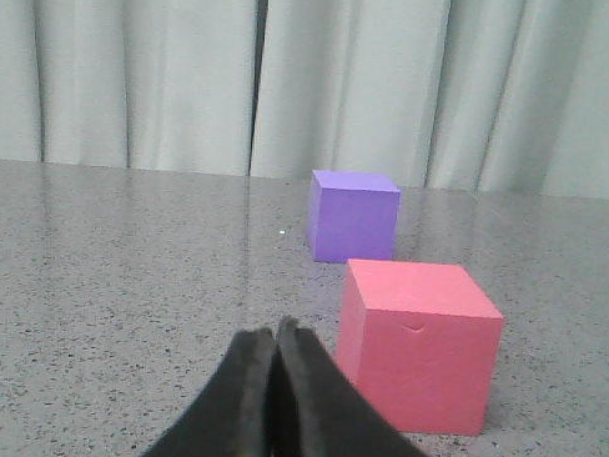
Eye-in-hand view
What's the distance from my viewpoint to point (5, 95)? Give it in centimeters.
approx. 67.1 cm
How far is point (85, 319) from me, looking through this camera? Give it in centimeters.
approx. 35.3 cm
how far point (189, 360) from point (160, 161)
Give it in centimeters.
approx. 43.8 cm
Estimate the camera's range to point (164, 5). Give it in centimeters.
approx. 66.1 cm
Find the distance between point (189, 360) and the camera. Give it in centimeters.
approx. 32.0 cm
Which is closer to where the photo was taken from, point (160, 161) or point (283, 437)?
point (283, 437)
Estimate depth: point (165, 94). Give it in centimeters.
approx. 68.9 cm
How far would I have to move to get from point (283, 437) to point (5, 95) in a straight line? Give it in centimeters.
approx. 68.5 cm
